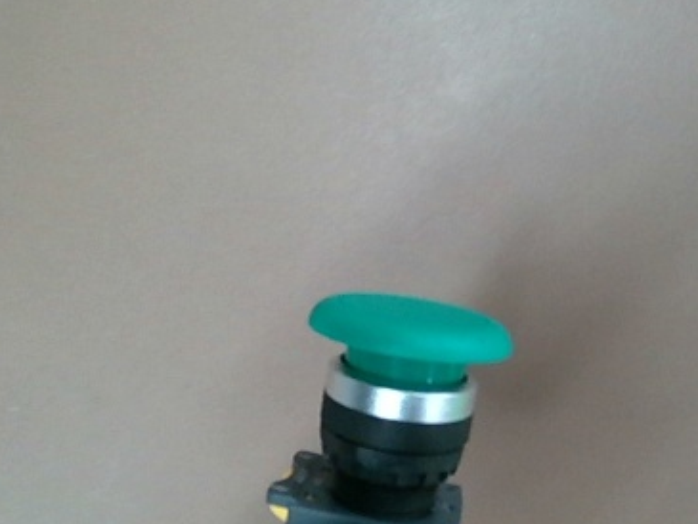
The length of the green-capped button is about 3.7 centimeters.
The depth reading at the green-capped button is 13.7 centimeters.
